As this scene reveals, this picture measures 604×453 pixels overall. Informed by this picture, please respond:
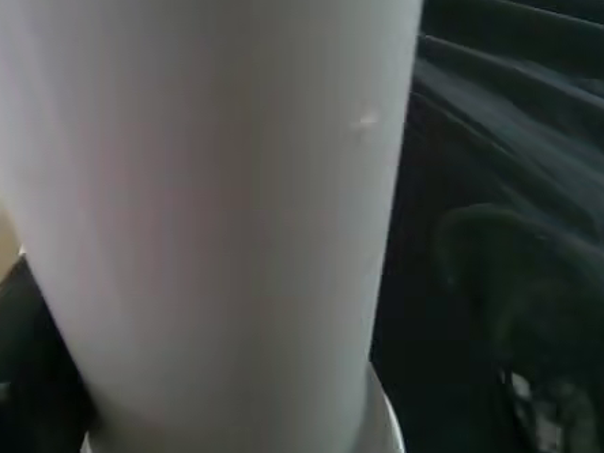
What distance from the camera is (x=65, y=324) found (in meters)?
0.060

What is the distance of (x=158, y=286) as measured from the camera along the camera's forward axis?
2.09 inches

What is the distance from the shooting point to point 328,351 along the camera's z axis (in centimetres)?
6.2

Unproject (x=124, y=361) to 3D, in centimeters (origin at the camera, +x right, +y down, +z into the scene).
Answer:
(-1.9, 1.4, 5.9)

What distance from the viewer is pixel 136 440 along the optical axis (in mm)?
67

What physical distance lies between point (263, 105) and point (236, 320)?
0.021 meters

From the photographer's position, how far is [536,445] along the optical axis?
78 millimetres

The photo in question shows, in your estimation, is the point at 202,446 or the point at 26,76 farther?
the point at 202,446

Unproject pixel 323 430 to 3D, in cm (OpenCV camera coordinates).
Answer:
(0.2, 2.5, 6.9)

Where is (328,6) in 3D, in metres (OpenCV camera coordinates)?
(0.002, -0.018, 0.045)

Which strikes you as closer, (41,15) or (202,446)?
(41,15)

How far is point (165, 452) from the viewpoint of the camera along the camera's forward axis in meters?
0.067

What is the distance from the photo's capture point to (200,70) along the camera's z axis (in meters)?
0.044

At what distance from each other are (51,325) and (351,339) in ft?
0.113

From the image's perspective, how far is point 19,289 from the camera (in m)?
0.063

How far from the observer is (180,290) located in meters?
0.053

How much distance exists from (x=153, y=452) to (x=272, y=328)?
0.025m

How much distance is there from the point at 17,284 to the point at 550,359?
0.210 feet
